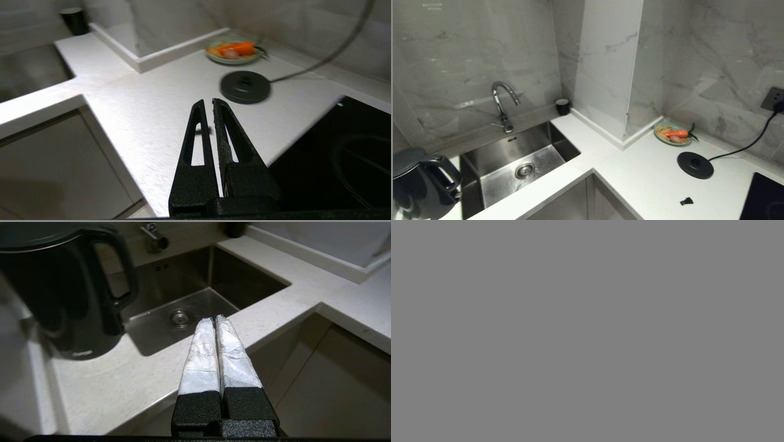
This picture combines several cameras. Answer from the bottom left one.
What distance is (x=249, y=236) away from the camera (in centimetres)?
83.1

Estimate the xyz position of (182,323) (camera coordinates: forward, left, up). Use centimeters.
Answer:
(75.5, 4.9, 3.9)

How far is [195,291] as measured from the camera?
88.7cm

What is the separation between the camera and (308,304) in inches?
20.73

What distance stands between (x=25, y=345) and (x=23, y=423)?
0.558 ft

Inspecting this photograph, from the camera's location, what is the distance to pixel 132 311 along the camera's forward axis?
2.442 feet

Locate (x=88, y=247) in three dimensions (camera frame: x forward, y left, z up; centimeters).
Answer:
(28.6, 15.5, 12.5)

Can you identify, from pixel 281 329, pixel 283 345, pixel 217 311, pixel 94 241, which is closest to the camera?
pixel 94 241

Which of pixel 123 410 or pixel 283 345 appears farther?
pixel 283 345

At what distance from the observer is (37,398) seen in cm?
28.4

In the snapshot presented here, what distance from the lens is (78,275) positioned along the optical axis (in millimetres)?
288

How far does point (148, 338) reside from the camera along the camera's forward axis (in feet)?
2.270

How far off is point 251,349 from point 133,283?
0.277 metres

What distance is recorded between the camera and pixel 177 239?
2.561 feet

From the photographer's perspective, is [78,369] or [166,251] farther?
[166,251]

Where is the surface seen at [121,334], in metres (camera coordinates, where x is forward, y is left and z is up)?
(0.420, 0.157, 0.001)

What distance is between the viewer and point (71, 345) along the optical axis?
353 mm

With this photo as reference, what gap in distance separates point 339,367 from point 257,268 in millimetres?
405

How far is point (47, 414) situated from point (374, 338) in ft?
2.219

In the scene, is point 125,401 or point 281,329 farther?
point 281,329

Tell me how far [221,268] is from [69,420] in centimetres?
71.3

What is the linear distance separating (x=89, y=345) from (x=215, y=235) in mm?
695

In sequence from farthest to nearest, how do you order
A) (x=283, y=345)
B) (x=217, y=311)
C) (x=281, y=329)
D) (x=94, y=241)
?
(x=217, y=311) → (x=283, y=345) → (x=281, y=329) → (x=94, y=241)
